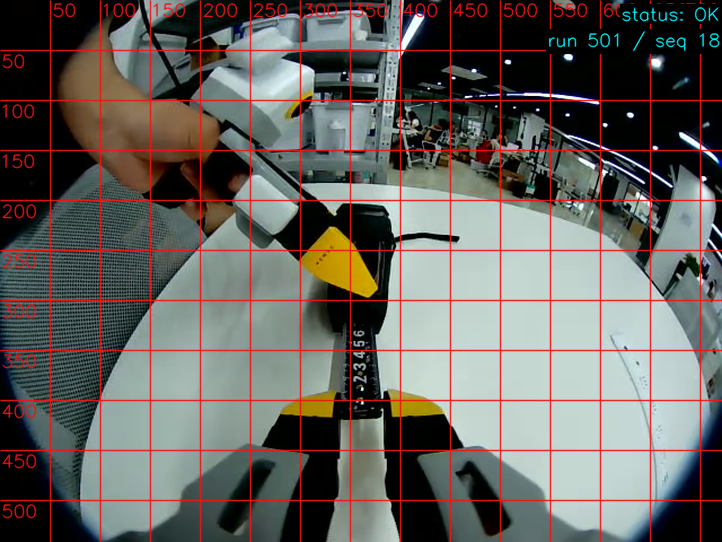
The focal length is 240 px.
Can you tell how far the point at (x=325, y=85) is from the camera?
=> Roughly 152.9 centimetres from the viewpoint.
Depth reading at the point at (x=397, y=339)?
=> 18.9 centimetres.
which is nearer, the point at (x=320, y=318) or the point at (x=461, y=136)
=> It's the point at (x=320, y=318).
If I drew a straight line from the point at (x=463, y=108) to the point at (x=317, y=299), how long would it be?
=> Just about 667.9 centimetres.
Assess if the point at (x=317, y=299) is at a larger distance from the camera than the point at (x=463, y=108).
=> Nope
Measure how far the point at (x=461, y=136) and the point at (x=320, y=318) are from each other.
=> Close to 604.1 centimetres.
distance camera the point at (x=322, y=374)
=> The point at (x=322, y=374) sits about 15.9 centimetres away.
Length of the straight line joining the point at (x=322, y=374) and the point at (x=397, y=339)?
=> Around 6.6 centimetres, point to point.
